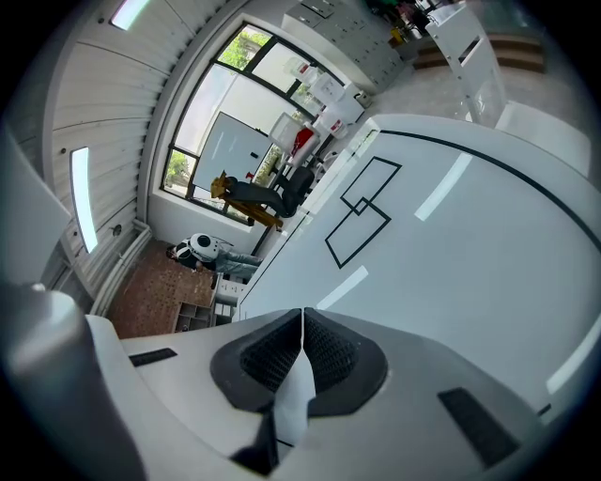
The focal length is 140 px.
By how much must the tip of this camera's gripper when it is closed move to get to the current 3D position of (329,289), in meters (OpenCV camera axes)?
(0.048, 0.019, 0.097)

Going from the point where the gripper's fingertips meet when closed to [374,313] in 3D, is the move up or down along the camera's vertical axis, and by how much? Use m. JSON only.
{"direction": "down", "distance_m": 0.027}

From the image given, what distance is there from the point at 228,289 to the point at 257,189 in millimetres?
1919

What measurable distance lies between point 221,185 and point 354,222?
132.2 centimetres

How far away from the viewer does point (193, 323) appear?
187.8 cm

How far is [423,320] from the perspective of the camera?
0.10 metres

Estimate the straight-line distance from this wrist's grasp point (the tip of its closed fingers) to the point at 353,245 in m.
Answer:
0.13

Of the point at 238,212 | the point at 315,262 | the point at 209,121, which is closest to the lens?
the point at 315,262

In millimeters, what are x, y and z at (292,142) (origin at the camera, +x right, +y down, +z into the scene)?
(-126, -1348, 1699)

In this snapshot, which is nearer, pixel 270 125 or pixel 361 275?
pixel 361 275

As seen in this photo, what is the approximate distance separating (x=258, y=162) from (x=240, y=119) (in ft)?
3.32

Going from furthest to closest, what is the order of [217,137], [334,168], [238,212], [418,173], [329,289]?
[238,212], [217,137], [334,168], [329,289], [418,173]

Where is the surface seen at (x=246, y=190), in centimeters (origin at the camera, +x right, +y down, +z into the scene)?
(-58.4, -54.1, 139.6)

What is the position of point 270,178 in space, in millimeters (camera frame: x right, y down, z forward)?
(-627, -1271, 2713)

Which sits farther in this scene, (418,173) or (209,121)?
(209,121)

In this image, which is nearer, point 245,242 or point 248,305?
point 248,305

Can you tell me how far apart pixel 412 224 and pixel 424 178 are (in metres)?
0.06

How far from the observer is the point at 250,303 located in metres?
0.45

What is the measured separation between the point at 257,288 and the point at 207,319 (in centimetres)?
255.7

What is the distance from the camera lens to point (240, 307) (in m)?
0.52

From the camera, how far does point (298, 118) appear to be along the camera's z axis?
6.849 feet

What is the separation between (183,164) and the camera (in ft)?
6.84

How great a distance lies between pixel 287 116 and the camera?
59.07 inches

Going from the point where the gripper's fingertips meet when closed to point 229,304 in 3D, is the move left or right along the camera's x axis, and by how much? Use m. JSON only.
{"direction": "left", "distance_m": 1.346}

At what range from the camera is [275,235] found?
2740mm

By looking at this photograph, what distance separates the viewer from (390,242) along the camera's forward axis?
0.495 feet

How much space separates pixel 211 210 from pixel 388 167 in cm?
337.2
